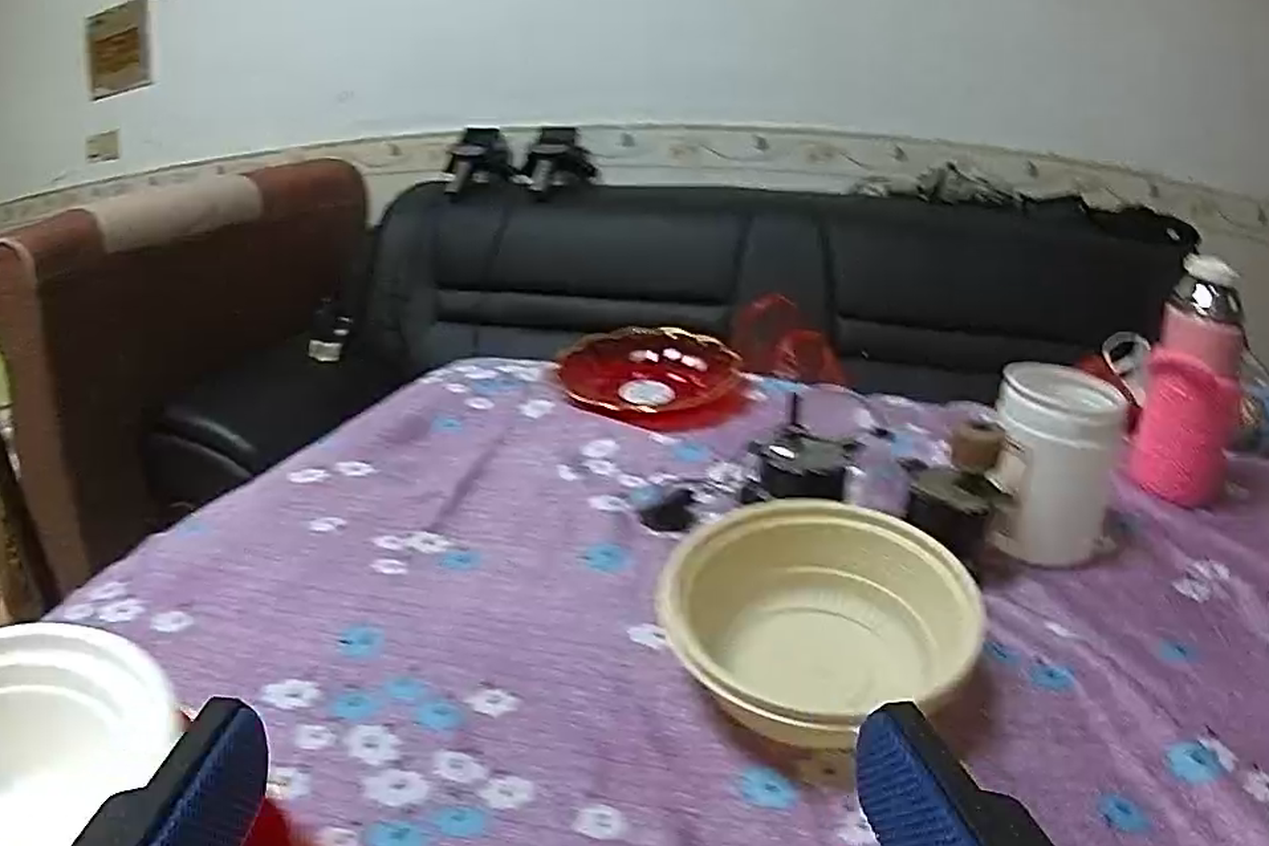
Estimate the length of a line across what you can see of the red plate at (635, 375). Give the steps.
True size ~ 16.5 cm
Edges: (557, 373), (741, 373)
Size in pixels = 741 - 557 = 184 px
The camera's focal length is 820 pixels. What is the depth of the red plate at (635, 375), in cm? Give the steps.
Distance = focal length * true size / size in pixels = 820 * 16.5 / 184 = 73.5 cm
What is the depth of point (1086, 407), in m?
0.40
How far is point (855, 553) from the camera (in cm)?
39.5
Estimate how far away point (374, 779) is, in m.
0.32
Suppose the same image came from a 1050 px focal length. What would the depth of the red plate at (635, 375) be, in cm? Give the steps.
Distance = focal length * true size / size in pixels = 1050 * 16.5 / 184 = 94.2 cm
